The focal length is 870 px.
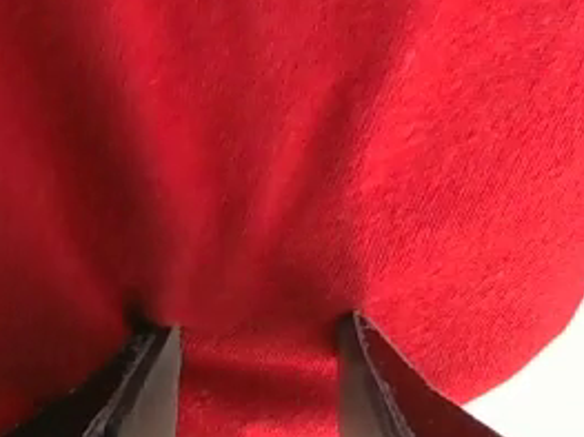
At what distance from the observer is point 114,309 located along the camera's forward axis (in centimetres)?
13.4

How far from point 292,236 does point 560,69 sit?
0.192ft

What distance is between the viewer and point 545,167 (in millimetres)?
162

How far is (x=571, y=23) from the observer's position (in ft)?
0.508

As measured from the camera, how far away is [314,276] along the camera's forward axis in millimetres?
147

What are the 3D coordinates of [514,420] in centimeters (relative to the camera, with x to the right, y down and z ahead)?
(6.9, 6.3, 27.3)

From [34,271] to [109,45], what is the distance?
1.31 inches

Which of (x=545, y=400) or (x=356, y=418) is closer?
(x=356, y=418)

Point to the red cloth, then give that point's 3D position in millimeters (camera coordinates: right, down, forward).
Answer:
[200, 32], at (-12, -25, 119)

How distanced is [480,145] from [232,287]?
1.96 inches

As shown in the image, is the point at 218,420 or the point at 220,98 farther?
the point at 218,420

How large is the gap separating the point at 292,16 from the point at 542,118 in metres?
0.057

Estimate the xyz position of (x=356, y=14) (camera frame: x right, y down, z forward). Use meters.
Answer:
(0.009, -0.030, 0.130)

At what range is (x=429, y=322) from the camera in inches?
6.50

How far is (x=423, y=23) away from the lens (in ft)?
0.439

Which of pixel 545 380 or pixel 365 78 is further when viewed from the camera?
pixel 545 380

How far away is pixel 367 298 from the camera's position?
0.153 metres

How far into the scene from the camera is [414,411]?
0.328 ft
